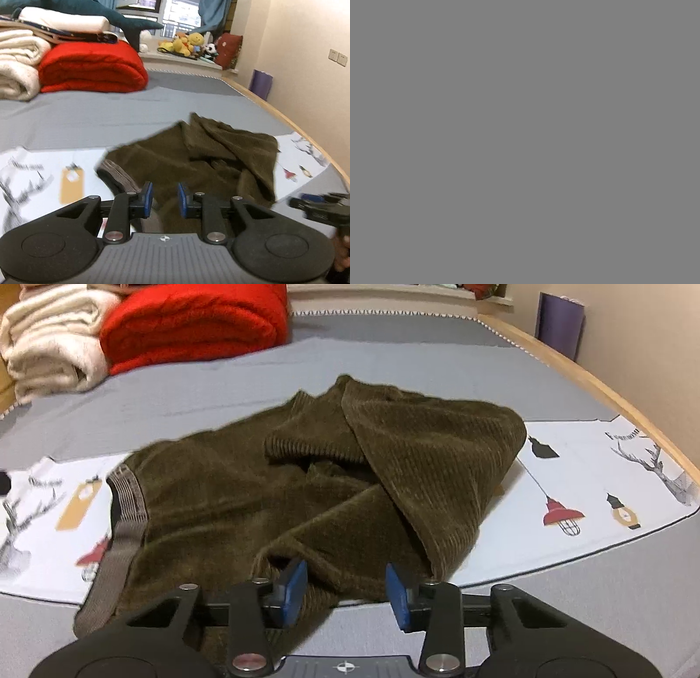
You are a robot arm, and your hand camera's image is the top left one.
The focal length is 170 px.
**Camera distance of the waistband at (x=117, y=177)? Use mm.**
Close to 385 millimeters.

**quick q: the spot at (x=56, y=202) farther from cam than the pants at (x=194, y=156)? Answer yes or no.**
No

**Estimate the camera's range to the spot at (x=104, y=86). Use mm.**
I'd say 791 millimeters.

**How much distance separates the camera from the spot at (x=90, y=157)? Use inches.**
Depth: 18 inches.

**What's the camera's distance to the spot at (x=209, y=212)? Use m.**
The spot at (x=209, y=212) sits about 0.08 meters away.

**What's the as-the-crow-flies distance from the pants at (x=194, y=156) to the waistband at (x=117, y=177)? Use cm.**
23 centimeters or so.

